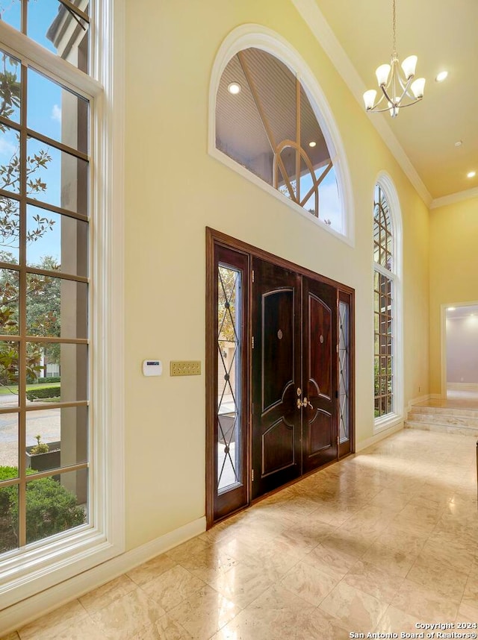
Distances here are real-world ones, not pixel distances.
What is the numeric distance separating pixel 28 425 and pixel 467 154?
830 centimetres

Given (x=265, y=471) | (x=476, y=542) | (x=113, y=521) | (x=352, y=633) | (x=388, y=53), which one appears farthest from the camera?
(x=388, y=53)

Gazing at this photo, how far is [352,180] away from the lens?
4.89 metres

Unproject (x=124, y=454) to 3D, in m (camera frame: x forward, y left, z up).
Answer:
(2.06, 0.69, -0.81)

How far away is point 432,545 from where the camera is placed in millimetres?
2408

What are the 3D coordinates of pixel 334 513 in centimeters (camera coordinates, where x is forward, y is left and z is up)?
(288, -80, -162)

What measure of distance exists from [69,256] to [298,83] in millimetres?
3480

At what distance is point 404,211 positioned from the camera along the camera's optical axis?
22.7 ft

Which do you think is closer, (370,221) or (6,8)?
(6,8)

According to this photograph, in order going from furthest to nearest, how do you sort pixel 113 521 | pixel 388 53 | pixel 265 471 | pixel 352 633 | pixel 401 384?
pixel 401 384 → pixel 388 53 → pixel 265 471 → pixel 113 521 → pixel 352 633

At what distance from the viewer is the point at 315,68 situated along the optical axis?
420 cm

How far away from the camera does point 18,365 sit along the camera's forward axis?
69.9 inches

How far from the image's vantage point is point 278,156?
358 centimetres

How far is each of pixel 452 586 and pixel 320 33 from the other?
549cm

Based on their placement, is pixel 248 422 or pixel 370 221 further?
pixel 370 221

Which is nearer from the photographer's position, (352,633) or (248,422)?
(352,633)

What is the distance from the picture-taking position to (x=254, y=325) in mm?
3055

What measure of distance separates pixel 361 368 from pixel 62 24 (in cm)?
473

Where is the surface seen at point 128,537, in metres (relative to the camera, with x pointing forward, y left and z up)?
(2.07, 0.67, -1.31)

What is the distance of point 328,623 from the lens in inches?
66.8

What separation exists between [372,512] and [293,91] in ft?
14.3

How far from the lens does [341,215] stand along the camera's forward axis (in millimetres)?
4816

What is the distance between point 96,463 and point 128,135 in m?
2.01
